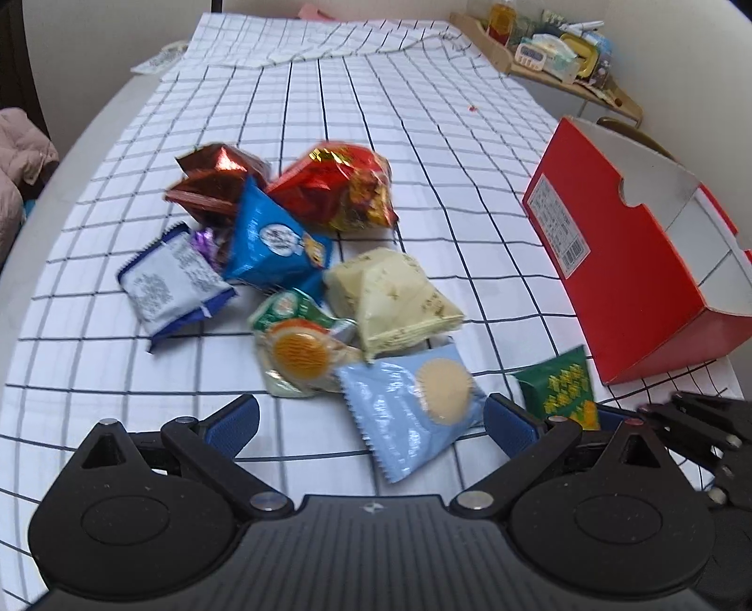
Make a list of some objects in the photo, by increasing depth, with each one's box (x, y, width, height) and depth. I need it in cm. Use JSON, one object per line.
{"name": "green snack packet", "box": [514, 346, 86, 85], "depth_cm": 15.1}
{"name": "light blue snack packet", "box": [337, 344, 149, 139], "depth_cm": 16.5}
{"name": "blue candy wrapper", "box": [224, 177, 108, 126], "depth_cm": 17.9}
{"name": "green snack packet", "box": [248, 289, 109, 55], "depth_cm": 18.1}
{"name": "clear green candy packet", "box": [248, 289, 109, 109], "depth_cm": 18.2}
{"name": "cream candy wrapper", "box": [324, 248, 140, 114], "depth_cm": 18.5}
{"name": "blue candy wrapper", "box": [117, 223, 119, 129], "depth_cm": 19.3}
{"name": "red gold candy wrapper", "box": [266, 141, 132, 90], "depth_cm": 21.6}
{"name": "brown foil candy wrapper", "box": [164, 143, 107, 84], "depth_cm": 22.0}
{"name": "purple candy wrapper", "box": [189, 227, 32, 45], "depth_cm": 22.7}
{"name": "wooden tray", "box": [450, 13, 193, 114], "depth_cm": 62.5}

